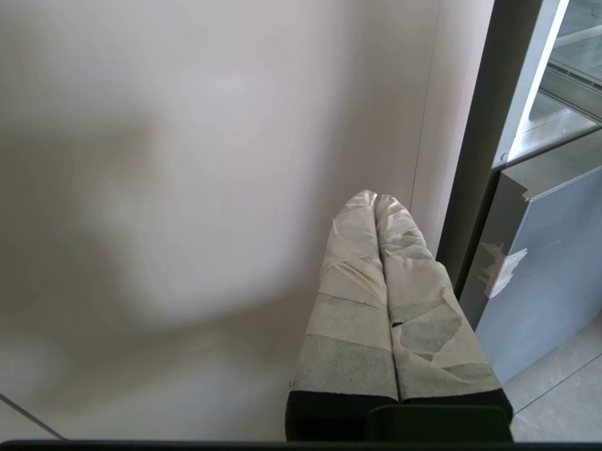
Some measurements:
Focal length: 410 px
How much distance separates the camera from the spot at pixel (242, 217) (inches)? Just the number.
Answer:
13.6
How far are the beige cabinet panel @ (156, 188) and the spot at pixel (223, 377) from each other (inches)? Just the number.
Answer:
10.8
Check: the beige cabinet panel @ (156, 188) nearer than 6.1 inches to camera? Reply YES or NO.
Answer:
NO
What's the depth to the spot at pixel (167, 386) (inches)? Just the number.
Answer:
16.8
